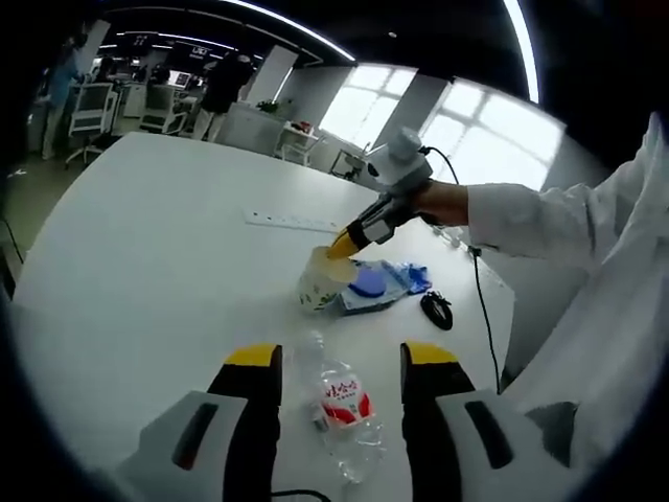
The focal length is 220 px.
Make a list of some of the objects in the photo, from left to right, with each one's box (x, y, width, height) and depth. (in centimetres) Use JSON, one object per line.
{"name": "white power strip", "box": [244, 209, 97, 25], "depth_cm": 44.3}
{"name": "green potted plant", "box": [256, 99, 23, 16], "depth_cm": 289.3}
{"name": "office chair", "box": [281, 136, 44, 31], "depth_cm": 266.8}
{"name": "clear plastic bottle", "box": [296, 330, 89, 153], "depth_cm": 15.6}
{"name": "office chair", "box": [329, 150, 38, 31], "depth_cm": 307.1}
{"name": "black cable tie roll", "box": [420, 291, 33, 39], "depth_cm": 48.6}

